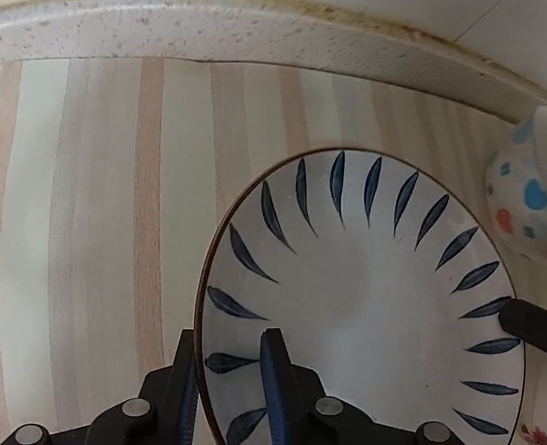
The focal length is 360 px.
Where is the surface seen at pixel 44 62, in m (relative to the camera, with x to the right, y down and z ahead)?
(-0.131, -0.098, 0.163)

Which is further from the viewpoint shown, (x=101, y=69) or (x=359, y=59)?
(x=359, y=59)

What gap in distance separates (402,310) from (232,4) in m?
0.197

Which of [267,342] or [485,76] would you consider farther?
[485,76]

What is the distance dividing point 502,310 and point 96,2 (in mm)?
289

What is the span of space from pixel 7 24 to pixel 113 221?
0.155 meters

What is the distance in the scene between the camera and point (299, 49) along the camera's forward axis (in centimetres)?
21.9

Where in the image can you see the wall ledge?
(168,26)

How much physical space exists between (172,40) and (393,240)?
0.168 metres

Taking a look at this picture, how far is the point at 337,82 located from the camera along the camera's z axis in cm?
22.0

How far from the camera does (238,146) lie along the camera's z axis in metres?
0.187

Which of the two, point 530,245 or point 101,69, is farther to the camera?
point 530,245

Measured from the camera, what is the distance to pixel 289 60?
0.730ft

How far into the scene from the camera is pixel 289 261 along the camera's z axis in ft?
0.480

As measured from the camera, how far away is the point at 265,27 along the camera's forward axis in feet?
0.666

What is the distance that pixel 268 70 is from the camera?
0.673ft

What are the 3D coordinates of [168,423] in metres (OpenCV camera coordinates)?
(-0.022, 0.045, 0.068)

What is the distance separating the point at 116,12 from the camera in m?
0.166
